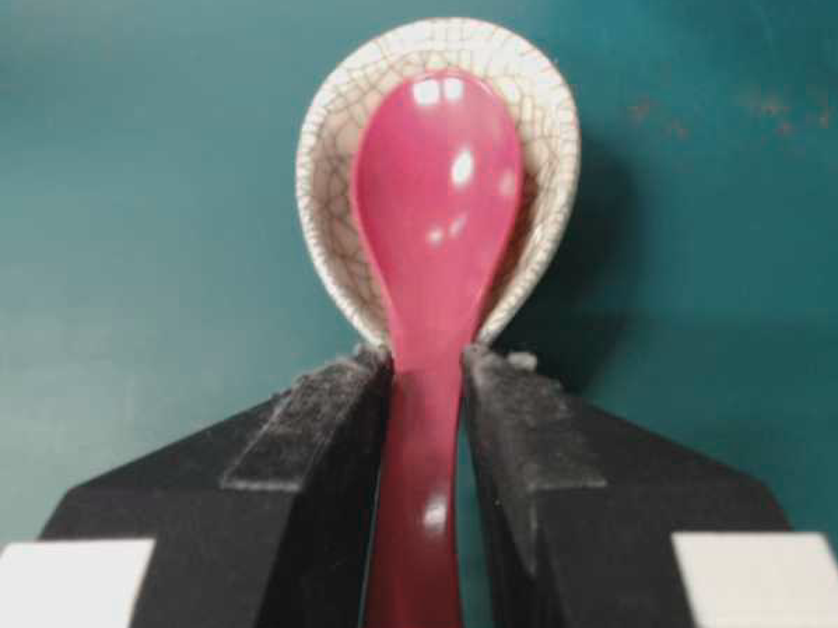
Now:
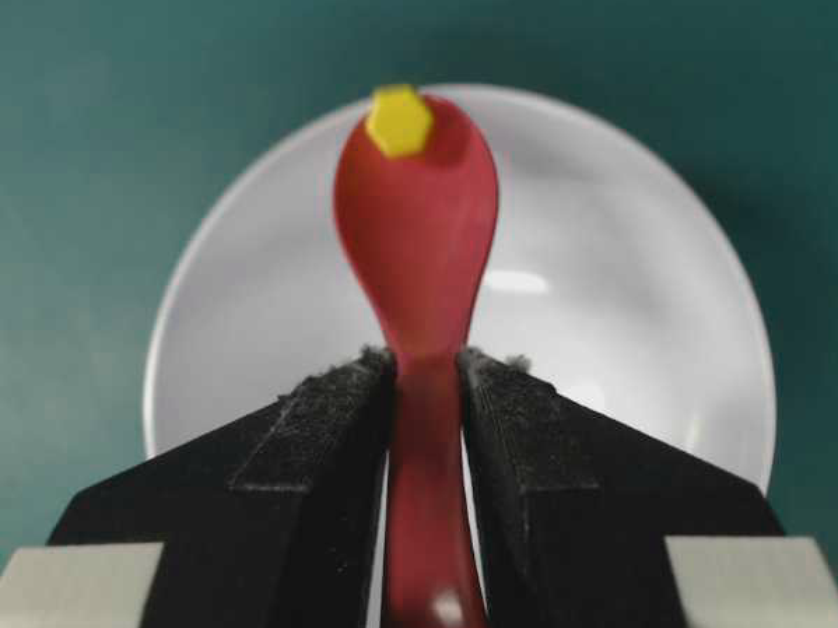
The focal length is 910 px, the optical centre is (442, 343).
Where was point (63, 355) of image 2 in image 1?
out of view
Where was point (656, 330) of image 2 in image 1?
out of view
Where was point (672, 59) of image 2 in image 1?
out of view
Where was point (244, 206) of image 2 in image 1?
out of view
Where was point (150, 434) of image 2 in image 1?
out of view
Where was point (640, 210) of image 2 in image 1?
out of view
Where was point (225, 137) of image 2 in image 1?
out of view
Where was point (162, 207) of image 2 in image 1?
out of view
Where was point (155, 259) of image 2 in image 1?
out of view
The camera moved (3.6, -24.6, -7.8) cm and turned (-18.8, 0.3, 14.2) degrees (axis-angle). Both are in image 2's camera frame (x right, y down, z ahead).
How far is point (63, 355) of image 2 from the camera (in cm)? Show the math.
In image 1: out of view, so can't triangulate
Depth by eye ≈ 31.2 cm
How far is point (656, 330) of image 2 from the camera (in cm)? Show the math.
In image 1: out of view, so can't triangulate
Depth by eye ≈ 24.0 cm
